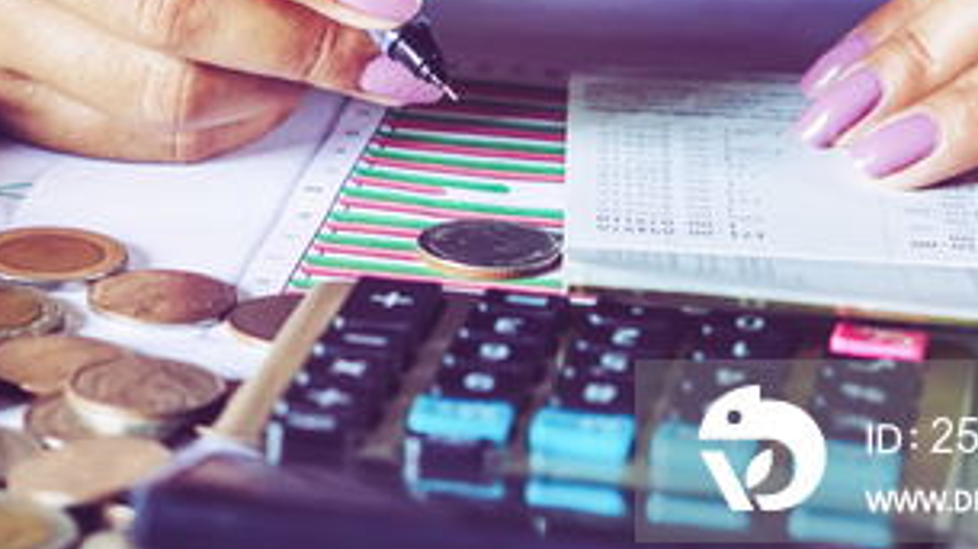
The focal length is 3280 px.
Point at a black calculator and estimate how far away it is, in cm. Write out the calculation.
Position in the image: (578, 473)
Endpoints: (155, 486), (944, 486)
Size in the image = 944 - 155 = 789 px
Physical size ~ 9.4 cm
Distance = focal length * physical size / size in the image = 3280 * 9.4 / 789 = 39.1 cm
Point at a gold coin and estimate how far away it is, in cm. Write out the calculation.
Position in the image: (88, 470)
Endpoints: (4, 486), (168, 454)
Size in the image = sqrt((168 - 4)**2 + (486 - 454)**2) = 167 px
Physical size ~ 2.1 cm
Distance = focal length * physical size / size in the image = 3280 * 2.1 / 167 = 41.2 cm
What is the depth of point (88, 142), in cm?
54.4
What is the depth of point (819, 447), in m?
0.395
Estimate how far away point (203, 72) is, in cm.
53.0
